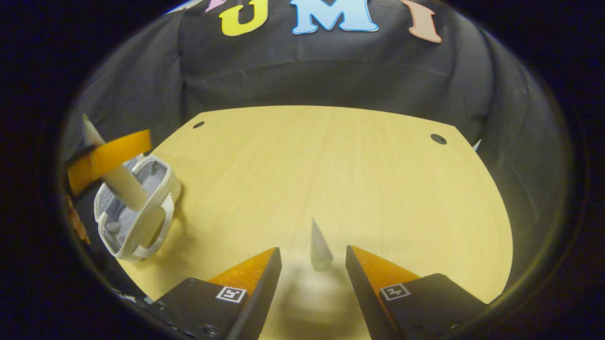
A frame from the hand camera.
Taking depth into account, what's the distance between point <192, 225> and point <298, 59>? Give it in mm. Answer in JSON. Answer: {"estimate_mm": 696}
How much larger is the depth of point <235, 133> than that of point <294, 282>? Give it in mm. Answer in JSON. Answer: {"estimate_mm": 315}
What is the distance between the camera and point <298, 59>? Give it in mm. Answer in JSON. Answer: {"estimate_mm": 547}
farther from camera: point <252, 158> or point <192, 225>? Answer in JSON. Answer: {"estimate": "point <252, 158>"}
